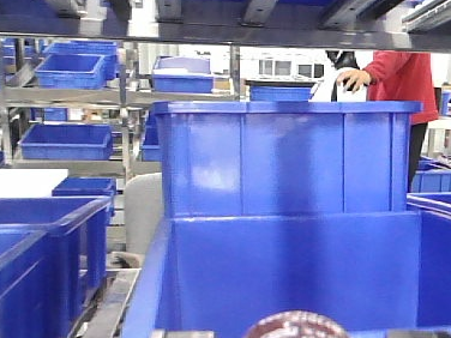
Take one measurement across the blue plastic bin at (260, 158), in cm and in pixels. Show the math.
True size ≈ 30.7 cm
Opposite edges: (163, 158), (406, 158)
Apparent size = 406 - 163 = 243 px
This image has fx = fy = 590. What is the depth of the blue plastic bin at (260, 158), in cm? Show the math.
Depth = focal length × true size / apparent size = 590 × 30.7 / 243 = 74.5 cm
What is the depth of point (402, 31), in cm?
105.0
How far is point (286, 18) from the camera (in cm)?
101.0
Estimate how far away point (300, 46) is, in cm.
104.0
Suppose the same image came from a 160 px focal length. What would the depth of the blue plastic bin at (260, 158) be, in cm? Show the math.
Depth = focal length × true size / apparent size = 160 × 30.7 / 243 = 20.2 cm
